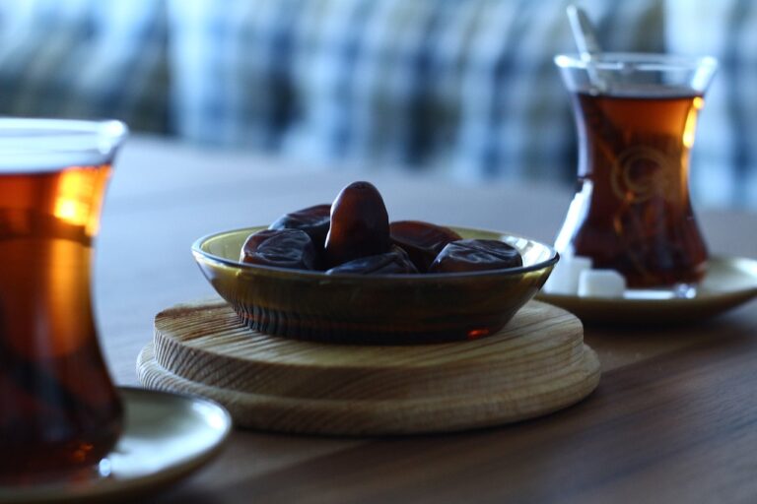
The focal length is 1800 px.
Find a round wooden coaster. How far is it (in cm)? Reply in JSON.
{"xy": [370, 372], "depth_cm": 57.6}
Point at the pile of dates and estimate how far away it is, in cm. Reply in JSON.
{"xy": [370, 241], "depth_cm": 61.0}
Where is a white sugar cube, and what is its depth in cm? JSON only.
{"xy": [567, 275], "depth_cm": 73.4}
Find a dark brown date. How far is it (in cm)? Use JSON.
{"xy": [475, 257], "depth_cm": 60.4}
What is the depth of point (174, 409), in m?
0.54
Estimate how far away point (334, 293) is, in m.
0.58
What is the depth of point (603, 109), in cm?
73.6
